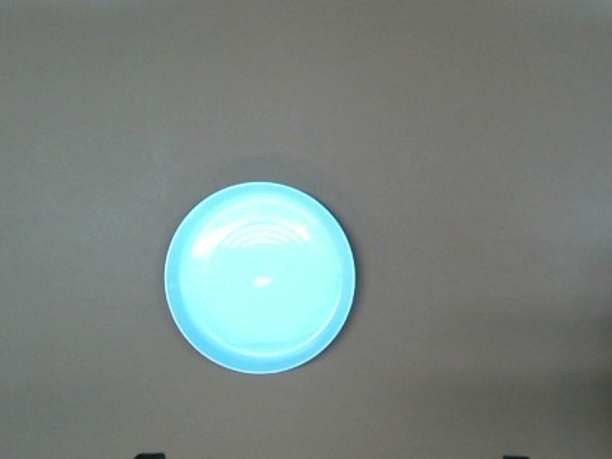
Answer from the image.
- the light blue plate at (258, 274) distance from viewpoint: 55.9 centimetres.
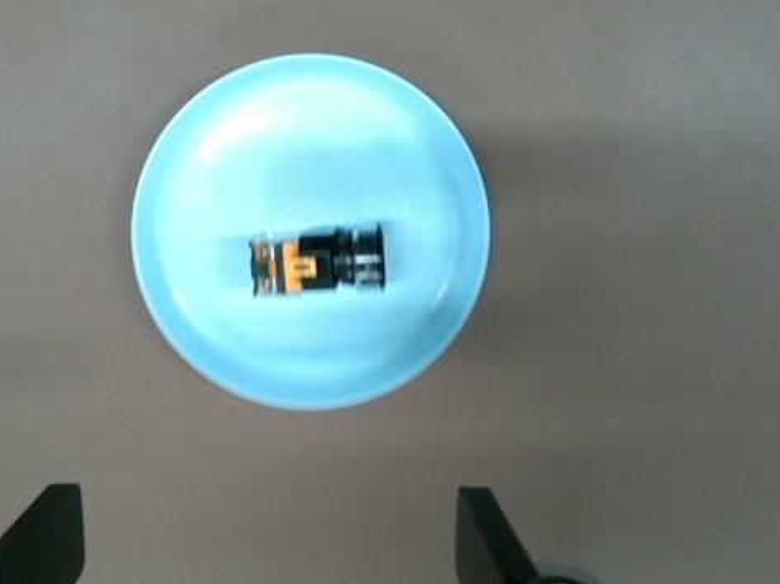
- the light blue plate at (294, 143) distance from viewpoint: 33.4 centimetres.
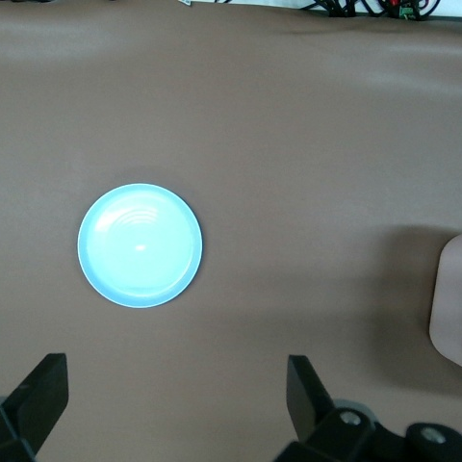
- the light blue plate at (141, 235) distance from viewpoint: 57.0 centimetres.
